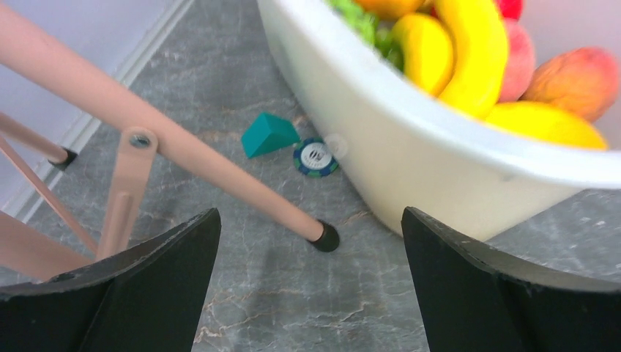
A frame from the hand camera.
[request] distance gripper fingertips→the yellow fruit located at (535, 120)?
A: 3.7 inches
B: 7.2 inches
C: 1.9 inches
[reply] B: 7.2 inches
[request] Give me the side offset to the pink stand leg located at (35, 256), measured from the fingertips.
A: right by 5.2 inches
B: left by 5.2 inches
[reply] B: left by 5.2 inches
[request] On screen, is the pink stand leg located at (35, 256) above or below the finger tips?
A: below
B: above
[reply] A: below
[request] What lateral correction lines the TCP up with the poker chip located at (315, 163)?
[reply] right by 0.1 inches
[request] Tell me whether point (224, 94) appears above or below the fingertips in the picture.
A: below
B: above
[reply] B: above
